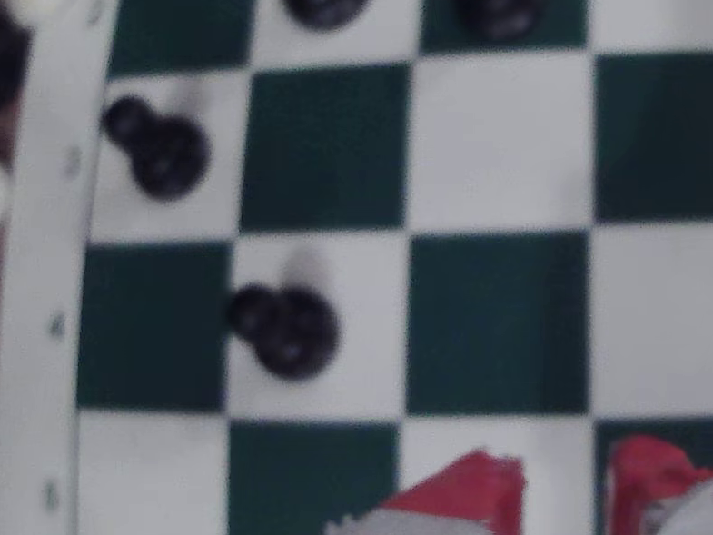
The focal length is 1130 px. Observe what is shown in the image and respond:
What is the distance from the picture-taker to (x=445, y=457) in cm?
21.6

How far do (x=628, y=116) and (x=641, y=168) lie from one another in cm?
1.1

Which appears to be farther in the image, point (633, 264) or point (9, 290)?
point (9, 290)

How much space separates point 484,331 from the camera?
0.721 ft

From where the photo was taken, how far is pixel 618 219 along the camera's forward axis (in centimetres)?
21.8

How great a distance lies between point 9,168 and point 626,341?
149mm

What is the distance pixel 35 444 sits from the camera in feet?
0.783

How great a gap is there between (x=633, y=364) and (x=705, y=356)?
1.4cm

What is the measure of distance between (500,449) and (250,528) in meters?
0.054

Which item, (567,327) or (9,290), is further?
(9,290)

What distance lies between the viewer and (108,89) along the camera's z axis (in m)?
0.252

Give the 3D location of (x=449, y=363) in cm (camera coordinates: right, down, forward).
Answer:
(1.8, 1.9, 22.0)

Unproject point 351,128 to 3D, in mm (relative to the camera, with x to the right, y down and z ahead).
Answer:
(-1, -29, 236)

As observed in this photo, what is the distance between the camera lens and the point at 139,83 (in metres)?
0.251

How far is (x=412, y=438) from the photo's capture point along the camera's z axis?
219 millimetres

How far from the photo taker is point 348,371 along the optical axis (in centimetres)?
22.5

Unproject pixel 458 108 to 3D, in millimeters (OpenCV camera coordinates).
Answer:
(21, -33, 231)

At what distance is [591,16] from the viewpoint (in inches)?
8.98

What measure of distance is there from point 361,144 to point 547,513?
0.278 ft

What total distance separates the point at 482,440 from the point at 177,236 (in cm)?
7.9

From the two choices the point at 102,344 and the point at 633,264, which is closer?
the point at 633,264
